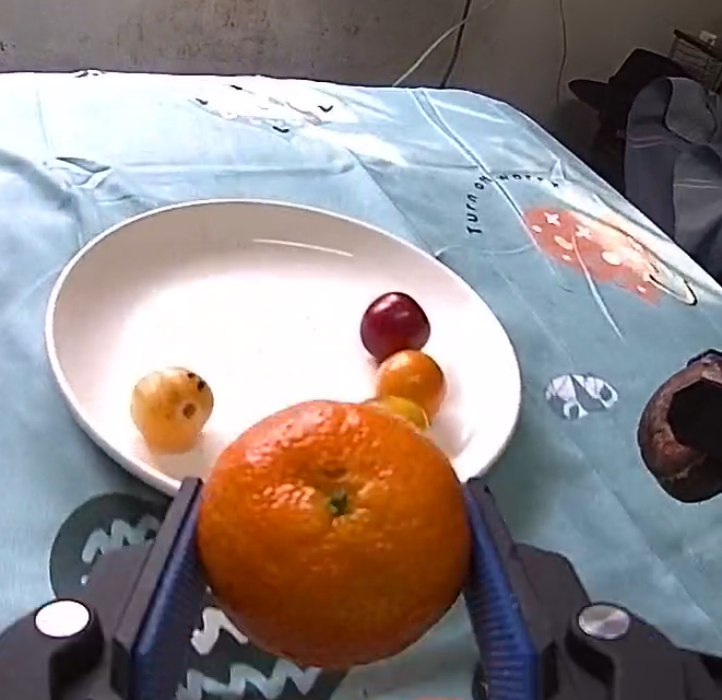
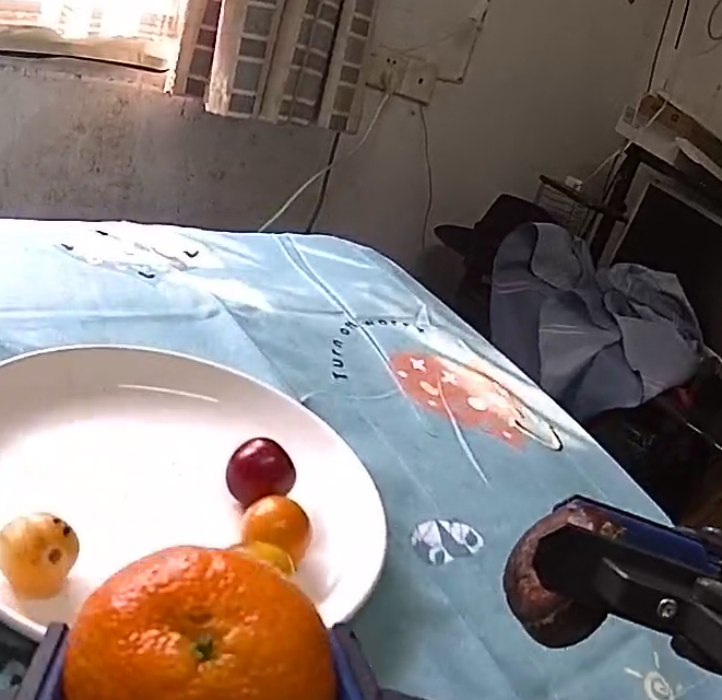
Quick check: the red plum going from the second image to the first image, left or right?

right

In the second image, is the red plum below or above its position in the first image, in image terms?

below

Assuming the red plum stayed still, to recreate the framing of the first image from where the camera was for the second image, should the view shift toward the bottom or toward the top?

toward the bottom

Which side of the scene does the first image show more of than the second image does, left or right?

left

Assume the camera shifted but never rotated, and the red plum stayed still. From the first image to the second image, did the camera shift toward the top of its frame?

yes

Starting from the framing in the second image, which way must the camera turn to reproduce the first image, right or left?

left

